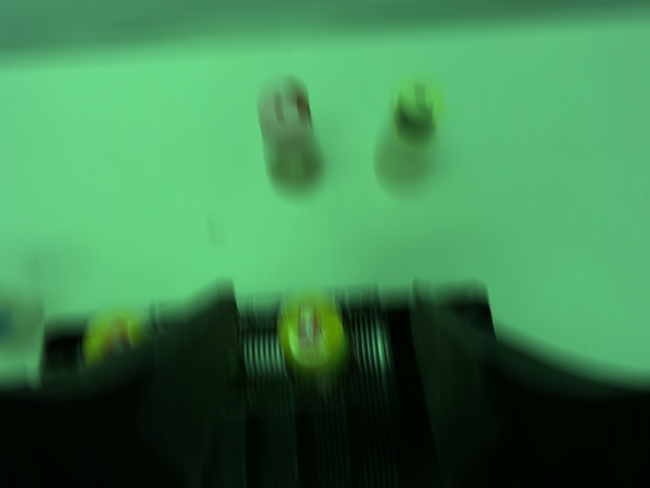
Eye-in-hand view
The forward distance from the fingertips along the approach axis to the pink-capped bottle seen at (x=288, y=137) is 221 mm.
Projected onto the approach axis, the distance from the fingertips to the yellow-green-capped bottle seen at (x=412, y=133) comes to 223 mm.
